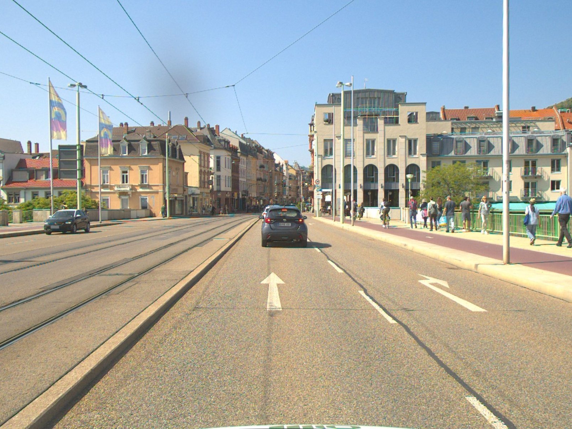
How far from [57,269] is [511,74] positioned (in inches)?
448

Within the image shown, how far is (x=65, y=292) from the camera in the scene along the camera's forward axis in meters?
9.77

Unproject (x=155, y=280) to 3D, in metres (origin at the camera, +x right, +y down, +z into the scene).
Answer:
(-2.53, 1.21, 11.21)

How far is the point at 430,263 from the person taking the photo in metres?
15.9

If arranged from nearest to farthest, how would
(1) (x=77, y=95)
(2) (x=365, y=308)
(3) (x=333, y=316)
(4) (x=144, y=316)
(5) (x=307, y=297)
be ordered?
(4) (x=144, y=316) < (3) (x=333, y=316) < (2) (x=365, y=308) < (5) (x=307, y=297) < (1) (x=77, y=95)

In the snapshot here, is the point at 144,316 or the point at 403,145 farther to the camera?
the point at 403,145

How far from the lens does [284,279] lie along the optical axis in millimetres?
12147

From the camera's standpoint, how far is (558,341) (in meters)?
6.72

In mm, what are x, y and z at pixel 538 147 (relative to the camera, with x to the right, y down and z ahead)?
(33980, -8554, 77672)

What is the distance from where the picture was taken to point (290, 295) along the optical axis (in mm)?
9929

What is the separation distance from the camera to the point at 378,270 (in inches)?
558

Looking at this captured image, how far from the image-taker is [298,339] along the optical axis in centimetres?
669

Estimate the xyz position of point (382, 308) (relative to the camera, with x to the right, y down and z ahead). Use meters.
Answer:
(1.45, 1.35, 8.69)

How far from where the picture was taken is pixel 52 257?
16.5m

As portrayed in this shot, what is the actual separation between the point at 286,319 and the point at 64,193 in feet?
237

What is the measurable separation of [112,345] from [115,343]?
57 mm

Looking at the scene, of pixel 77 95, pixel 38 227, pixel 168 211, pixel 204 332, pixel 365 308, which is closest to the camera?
pixel 204 332

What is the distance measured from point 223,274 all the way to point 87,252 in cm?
721

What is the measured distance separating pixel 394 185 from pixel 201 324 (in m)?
73.3

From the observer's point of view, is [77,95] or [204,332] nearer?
[204,332]

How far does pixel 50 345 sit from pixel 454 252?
13367mm

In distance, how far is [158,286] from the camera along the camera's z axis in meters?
10.3
